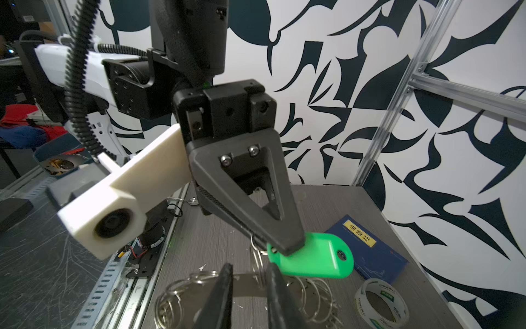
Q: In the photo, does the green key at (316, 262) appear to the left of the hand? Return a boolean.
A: False
